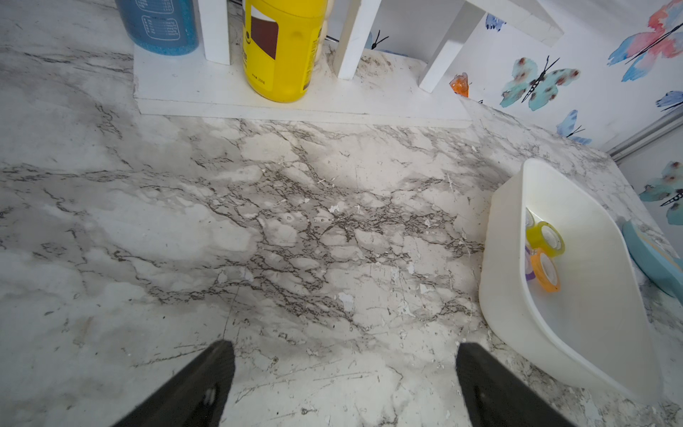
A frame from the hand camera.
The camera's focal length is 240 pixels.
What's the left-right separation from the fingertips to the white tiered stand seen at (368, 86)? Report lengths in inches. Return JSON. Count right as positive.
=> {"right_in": 1.4}
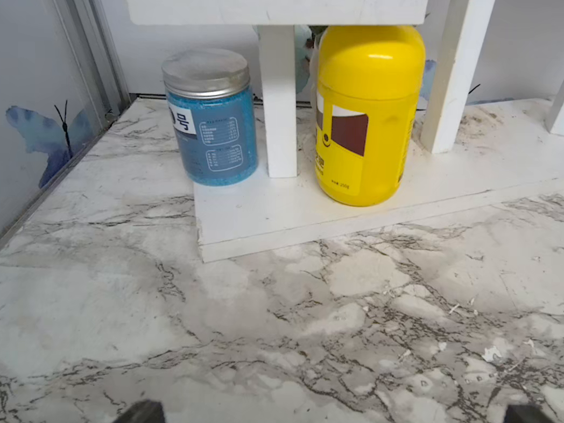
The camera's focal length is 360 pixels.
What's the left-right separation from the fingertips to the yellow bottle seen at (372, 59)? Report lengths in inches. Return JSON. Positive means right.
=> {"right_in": 0.9}
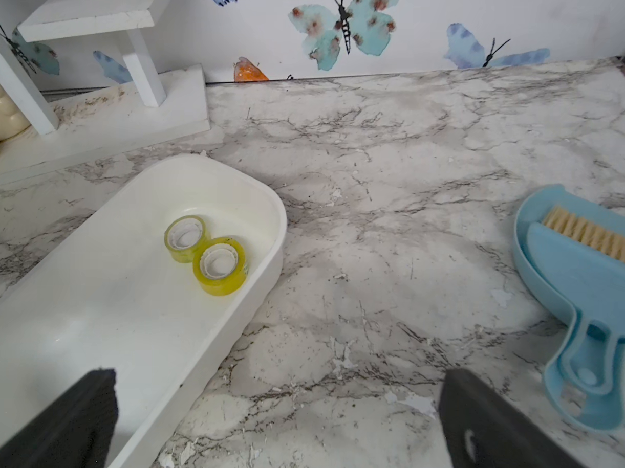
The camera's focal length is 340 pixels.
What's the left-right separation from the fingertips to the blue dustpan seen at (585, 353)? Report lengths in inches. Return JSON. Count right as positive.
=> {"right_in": 7.8}
